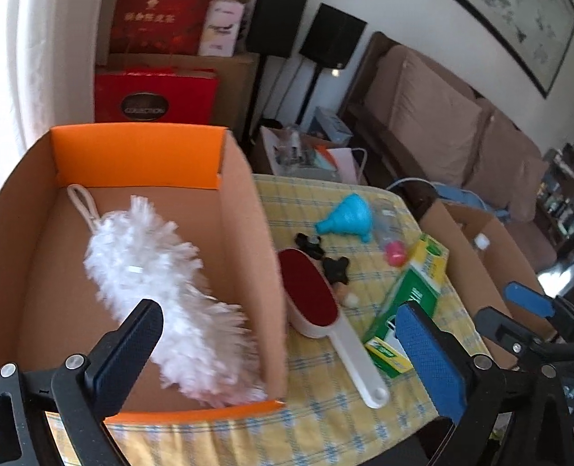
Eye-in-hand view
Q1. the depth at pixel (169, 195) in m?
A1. It's 0.340 meters away.

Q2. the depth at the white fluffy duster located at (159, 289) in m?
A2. It's 0.187 meters away.

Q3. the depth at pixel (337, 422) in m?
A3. It's 0.215 meters away.

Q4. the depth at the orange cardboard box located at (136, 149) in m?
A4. It's 0.295 meters away.

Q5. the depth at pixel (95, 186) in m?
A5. It's 0.306 meters away.

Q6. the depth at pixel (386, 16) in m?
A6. It's 0.856 meters away.

